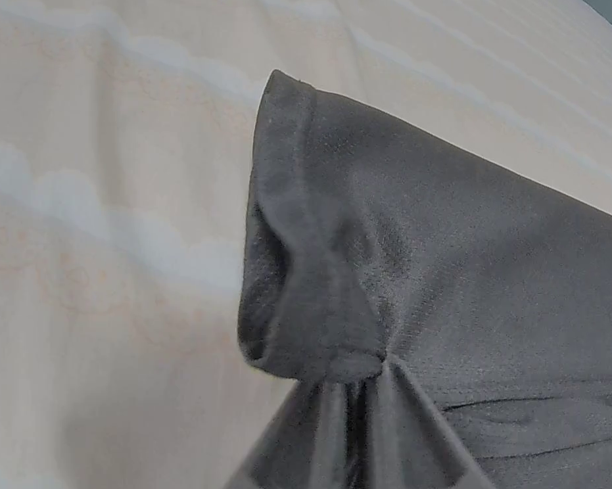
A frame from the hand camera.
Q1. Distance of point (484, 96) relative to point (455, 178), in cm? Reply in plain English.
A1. In the real scene, point (455, 178) and point (484, 96) are separated by 9.8 cm, point to point.

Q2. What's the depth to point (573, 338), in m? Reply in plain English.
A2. Looking through the camera, point (573, 338) is about 0.122 m away.

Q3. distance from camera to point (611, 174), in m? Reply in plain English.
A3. Point (611, 174) appears at a camera distance of 0.202 m.

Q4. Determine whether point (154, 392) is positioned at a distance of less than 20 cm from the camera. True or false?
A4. True.

